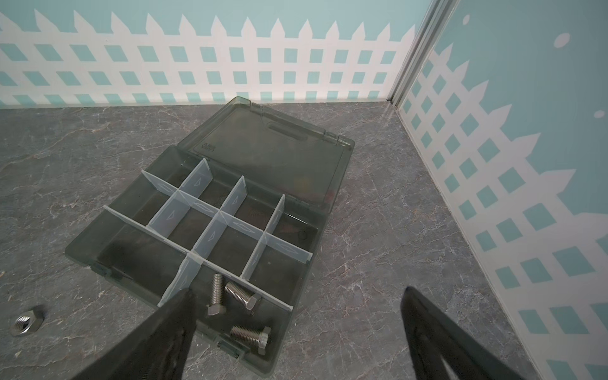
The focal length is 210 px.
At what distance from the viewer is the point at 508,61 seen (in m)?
0.336

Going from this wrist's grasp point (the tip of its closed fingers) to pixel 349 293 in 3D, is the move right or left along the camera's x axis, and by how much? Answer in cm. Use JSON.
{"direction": "right", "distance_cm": 7.7}

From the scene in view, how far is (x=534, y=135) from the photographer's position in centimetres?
31.0

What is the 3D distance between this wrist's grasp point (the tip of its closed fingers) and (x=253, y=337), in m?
0.220

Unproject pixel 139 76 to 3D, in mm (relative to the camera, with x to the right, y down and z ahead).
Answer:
(-359, -222, 480)

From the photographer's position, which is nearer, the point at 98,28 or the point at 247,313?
the point at 247,313

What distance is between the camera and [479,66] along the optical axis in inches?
15.04

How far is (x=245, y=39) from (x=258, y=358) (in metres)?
0.523

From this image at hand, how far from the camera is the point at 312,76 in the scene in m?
0.536

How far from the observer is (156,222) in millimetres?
299

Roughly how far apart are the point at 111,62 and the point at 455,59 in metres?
0.715

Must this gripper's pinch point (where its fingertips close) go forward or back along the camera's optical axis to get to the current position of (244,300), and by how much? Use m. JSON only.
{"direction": "forward", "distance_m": 0.191}

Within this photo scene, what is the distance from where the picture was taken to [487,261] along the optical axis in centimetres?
39.2

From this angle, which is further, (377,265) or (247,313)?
(377,265)

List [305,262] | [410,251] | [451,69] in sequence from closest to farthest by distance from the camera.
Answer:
[305,262] < [410,251] < [451,69]

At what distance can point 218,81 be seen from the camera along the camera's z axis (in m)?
0.514

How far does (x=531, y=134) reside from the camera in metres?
0.312

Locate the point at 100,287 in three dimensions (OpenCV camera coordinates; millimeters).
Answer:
(-275, 137, 294)

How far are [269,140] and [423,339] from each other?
1.386 ft

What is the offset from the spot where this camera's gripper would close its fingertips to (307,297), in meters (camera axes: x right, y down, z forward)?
(0.014, 0.107, 0.215)

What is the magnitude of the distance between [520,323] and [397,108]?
499 millimetres

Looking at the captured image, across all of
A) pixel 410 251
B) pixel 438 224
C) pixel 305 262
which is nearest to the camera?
pixel 305 262

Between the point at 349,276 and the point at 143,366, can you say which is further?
the point at 349,276

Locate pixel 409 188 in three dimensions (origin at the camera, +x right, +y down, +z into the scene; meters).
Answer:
(0.224, 0.012, 0.430)

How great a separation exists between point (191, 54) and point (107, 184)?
296 millimetres

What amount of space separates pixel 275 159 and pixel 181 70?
0.296 metres

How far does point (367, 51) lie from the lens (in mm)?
507
